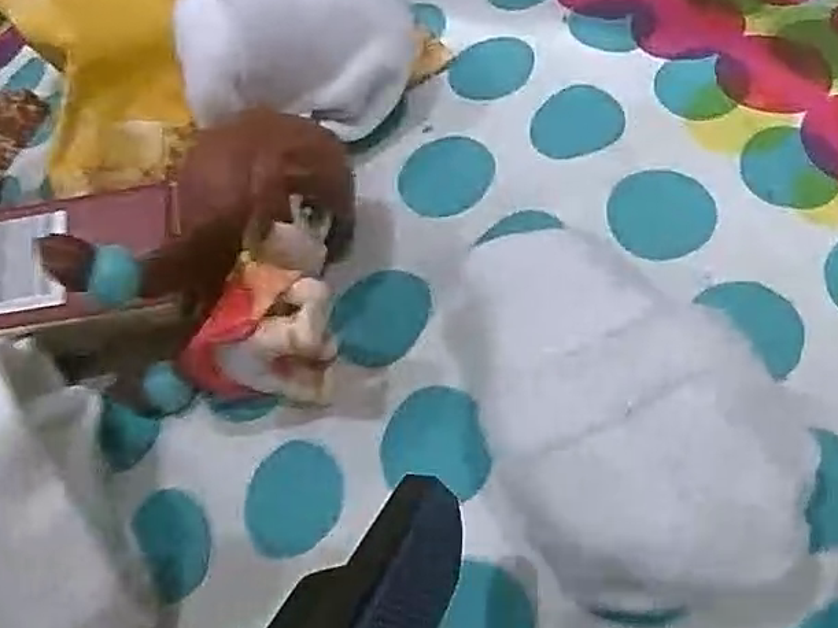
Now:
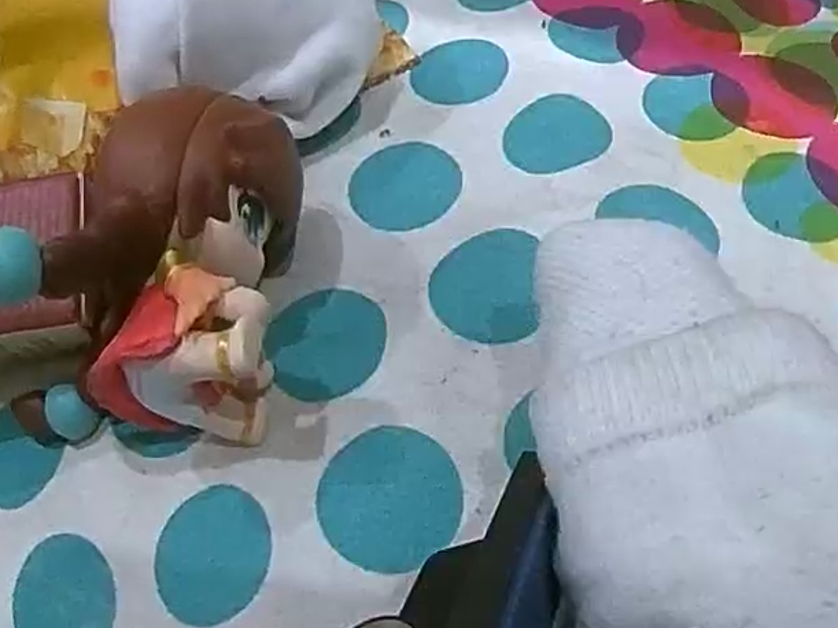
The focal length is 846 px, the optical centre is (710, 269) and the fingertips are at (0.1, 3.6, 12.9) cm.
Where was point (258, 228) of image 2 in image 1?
[319, 226]
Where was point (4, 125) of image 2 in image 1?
[92, 147]
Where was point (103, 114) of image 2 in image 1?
[179, 130]
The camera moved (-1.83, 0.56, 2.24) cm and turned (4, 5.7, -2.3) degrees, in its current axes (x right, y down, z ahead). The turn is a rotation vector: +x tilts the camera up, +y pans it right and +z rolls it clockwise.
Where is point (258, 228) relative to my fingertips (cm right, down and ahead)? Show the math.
In image 1: (319, 226)
Lens distortion: too large to triangulate
Estimated depth ≈ 12.9 cm
Right of the camera ≈ -7.7 cm
Down from the camera ≈ -0.7 cm
From the fingertips = (right, down, depth) - fingertips = (-7.7, -0.7, 12.9) - (0.1, 3.6, 12.9) = (-7.8, -4.3, 0.0) cm
Between the fingers? no
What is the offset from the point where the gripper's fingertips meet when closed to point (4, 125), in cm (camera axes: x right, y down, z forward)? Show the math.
In image 1: (92, 147)
Lens distortion: too large to triangulate
Estimated depth ≈ 13.5 cm
Right of the camera ≈ -15.4 cm
Down from the camera ≈ -3.1 cm
From the fingertips = (right, down, depth) - fingertips = (-15.4, -3.1, 13.5) - (0.1, 3.6, 12.9) = (-15.5, -6.7, 0.6) cm
Between the fingers? no
